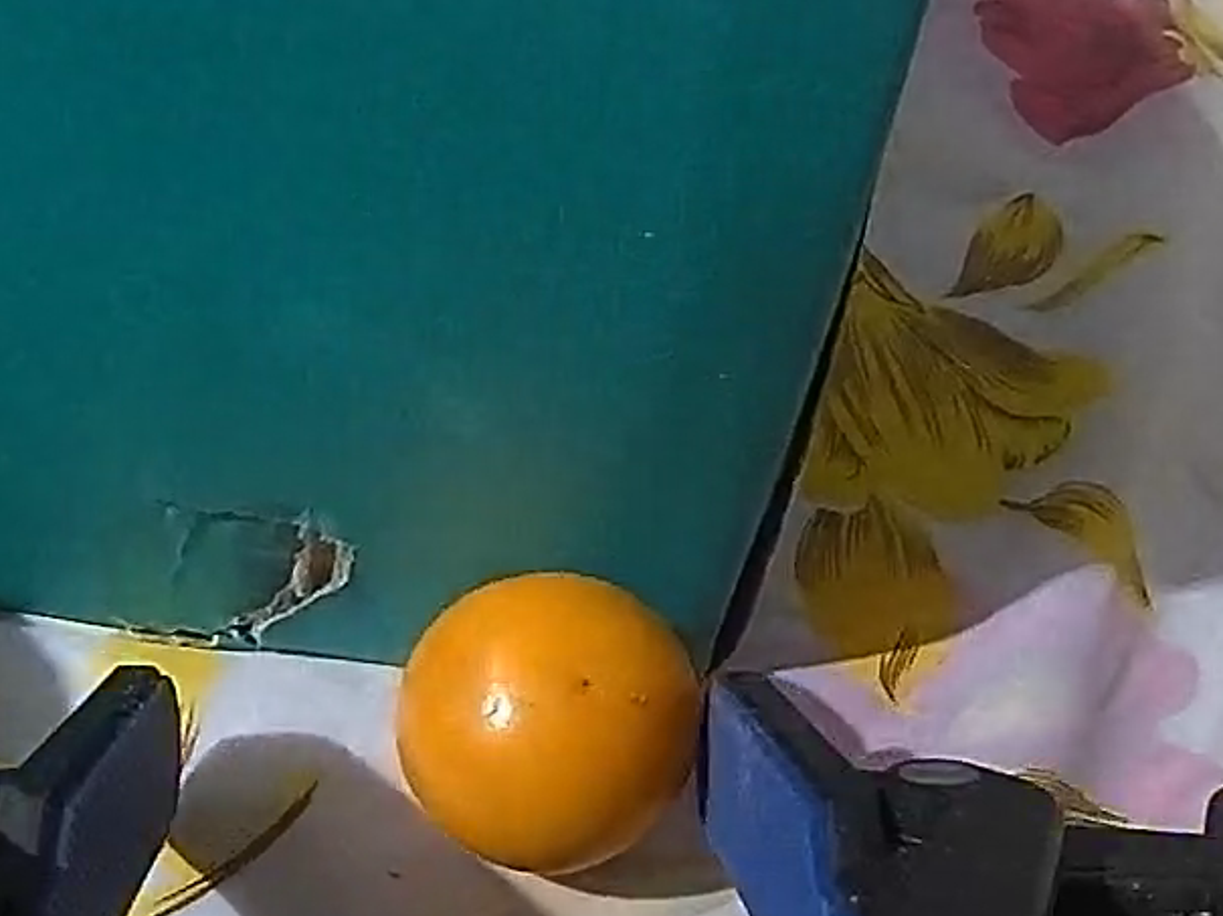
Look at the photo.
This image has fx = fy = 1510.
[request] Which of the small orange fruit at (552, 706) or the teal box is the shorter distance from the camera?
[reply] the teal box
[request] I'm curious how wide the small orange fruit at (552, 706) is. (in millimeters) Roughly is fine.
[reply] around 31 mm
[request] Between the teal box at (182, 39) and the small orange fruit at (552, 706), what's the distance, in millimeters? Roughly is fine.
[reply] around 74 mm
